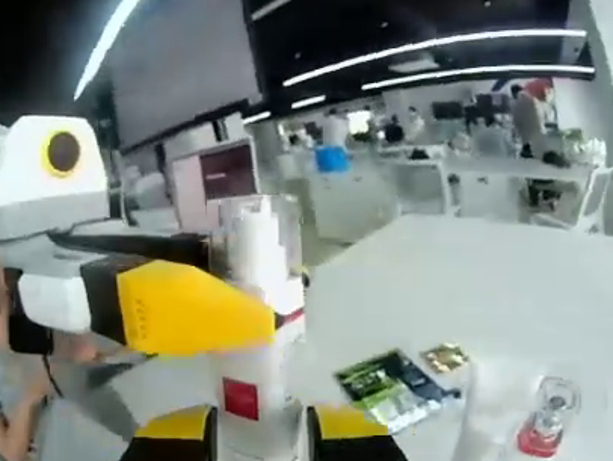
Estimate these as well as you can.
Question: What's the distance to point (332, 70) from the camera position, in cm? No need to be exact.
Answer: about 474 cm

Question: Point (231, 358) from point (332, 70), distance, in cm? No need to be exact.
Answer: about 536 cm

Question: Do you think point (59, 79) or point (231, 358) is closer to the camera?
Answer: point (231, 358)

